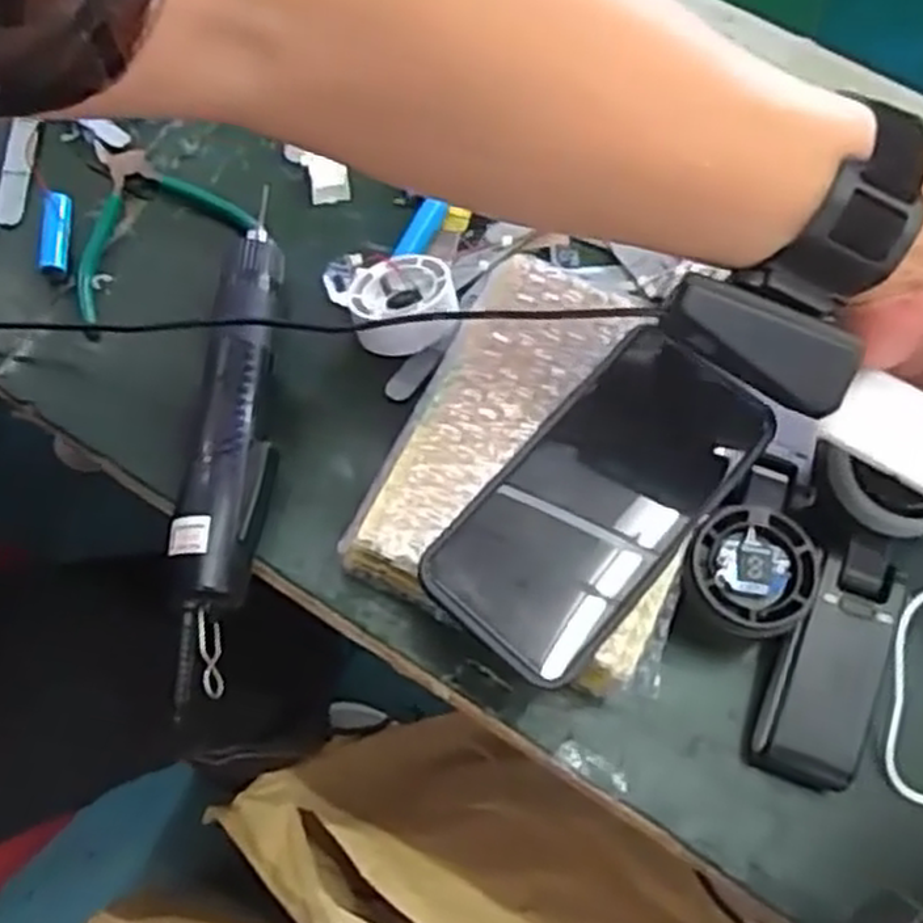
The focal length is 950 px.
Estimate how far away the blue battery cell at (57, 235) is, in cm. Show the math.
Opposite edges: (57, 191), (52, 277)
Real size across the view ≈ 4.7 cm
Size in pixels = √((57 - 52)² + (277 - 191)²) = 86 px
Distance from the camera = focal length × real size / size in pixels = 950 × 4.7 / 86 = 51.9 cm
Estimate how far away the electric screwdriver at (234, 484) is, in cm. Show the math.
Opposite edges: (273, 239), (176, 723)
Real size across the view ≈ 24.3 cm
Size in pixels = √((273 - 176)² + (723 - 239)²) = 494 px
Distance from the camera = focal length × real size / size in pixels = 950 × 24.3 / 494 = 46.7 cm
